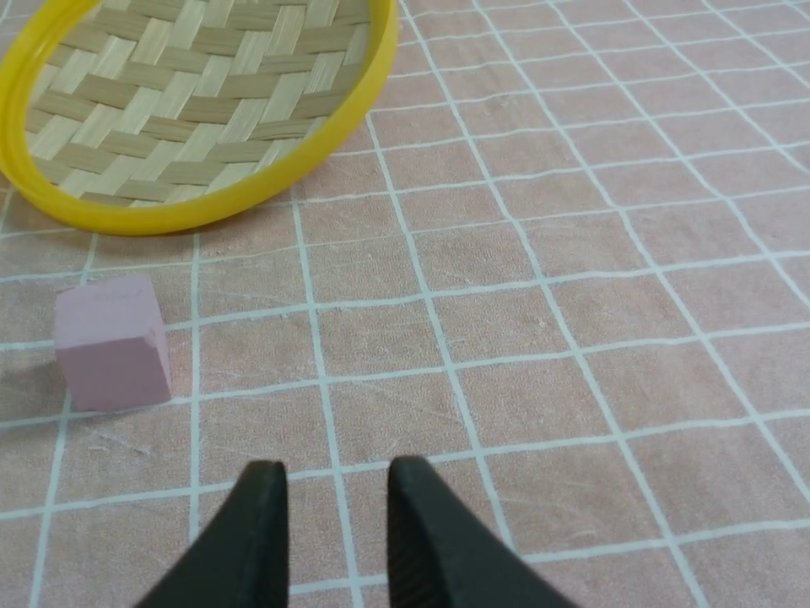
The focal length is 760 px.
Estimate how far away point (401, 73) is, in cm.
46.4
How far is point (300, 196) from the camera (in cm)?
37.7
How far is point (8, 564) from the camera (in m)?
0.242
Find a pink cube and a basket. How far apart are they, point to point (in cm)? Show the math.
Pink cube: pixel (108, 319), depth ≈ 27.0 cm
Basket: pixel (172, 104), depth ≈ 42.3 cm
Difference in the image plane ≈ 11.9 cm
Depth difference = 42.3 - 27.0 = 15.3 cm
Straight-line distance = √(difference in the image plane² + depth difference²) = √(11.9² + 15.3²) = 19.4 cm
